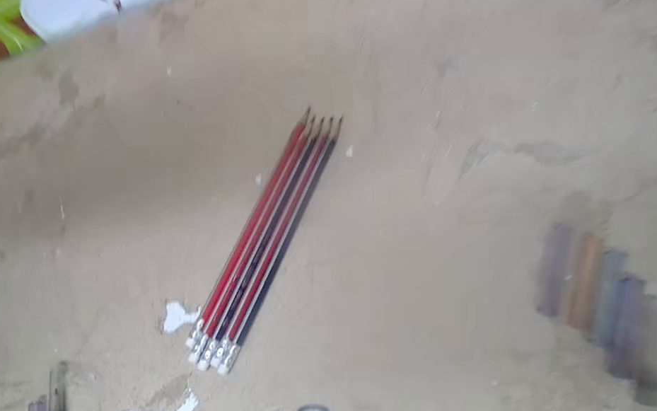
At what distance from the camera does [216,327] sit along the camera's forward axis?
0.308m

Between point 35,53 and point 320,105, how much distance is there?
0.383 metres

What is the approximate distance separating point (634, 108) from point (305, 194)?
20.5 cm

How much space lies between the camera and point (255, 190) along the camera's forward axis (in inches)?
13.98

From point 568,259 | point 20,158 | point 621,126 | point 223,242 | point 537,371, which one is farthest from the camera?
point 20,158

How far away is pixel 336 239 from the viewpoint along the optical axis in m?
0.316

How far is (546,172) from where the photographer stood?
0.957ft

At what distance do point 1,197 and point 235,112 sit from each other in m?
0.257

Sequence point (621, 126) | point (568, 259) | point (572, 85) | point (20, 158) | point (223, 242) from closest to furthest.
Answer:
1. point (568, 259)
2. point (621, 126)
3. point (572, 85)
4. point (223, 242)
5. point (20, 158)

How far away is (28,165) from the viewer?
461mm

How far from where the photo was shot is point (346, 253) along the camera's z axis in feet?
1.013

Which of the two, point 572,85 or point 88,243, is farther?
point 88,243

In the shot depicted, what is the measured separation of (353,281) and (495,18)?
203 mm

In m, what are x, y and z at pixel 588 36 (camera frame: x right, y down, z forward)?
(0.165, -0.099, 0.324)

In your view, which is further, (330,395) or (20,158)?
(20,158)

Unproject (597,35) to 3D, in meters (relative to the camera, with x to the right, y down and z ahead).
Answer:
(0.170, -0.099, 0.323)

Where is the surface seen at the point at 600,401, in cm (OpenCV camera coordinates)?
(13.1, 8.9, 23.1)

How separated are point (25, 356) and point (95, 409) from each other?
0.289 feet

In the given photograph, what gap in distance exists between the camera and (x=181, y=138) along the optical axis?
1.329ft

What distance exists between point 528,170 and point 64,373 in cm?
34.7

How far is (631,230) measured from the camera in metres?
0.262

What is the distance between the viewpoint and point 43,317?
36.8 cm

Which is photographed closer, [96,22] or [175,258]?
[175,258]
